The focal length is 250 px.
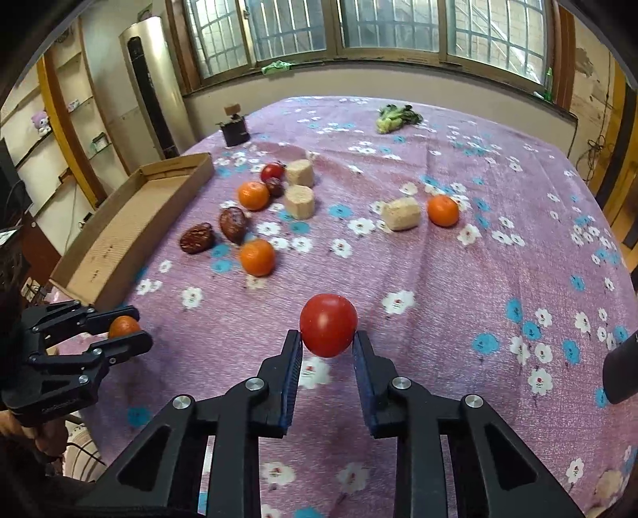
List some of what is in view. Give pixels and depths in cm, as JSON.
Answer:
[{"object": "mandarin", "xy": [124, 326], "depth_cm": 13.9}, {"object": "green vegetable", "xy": [395, 116], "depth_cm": 40.1}, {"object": "red tomato", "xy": [328, 330], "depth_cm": 11.3}]

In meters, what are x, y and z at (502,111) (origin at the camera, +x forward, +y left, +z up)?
(0.782, -0.891, 0.820)

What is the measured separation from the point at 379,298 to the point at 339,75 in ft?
4.68

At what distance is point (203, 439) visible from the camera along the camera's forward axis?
6.2cm

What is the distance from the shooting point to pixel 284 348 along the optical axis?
0.342ft

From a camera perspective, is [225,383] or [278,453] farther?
[225,383]

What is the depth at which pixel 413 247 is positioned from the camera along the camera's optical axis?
0.21 m

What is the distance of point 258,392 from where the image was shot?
0.243ft

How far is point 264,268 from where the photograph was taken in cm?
20.3

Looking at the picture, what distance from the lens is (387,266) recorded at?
204 mm

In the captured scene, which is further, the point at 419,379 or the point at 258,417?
the point at 419,379

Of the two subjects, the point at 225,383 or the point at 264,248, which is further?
the point at 264,248

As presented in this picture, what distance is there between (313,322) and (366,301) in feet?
0.26

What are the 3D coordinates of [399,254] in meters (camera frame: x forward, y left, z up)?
(0.211, -0.066, 0.018)

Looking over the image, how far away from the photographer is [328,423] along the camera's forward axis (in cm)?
13.2

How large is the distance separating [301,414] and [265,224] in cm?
19.3

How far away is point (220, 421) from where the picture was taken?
0.06m

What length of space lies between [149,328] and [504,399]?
11.97 inches
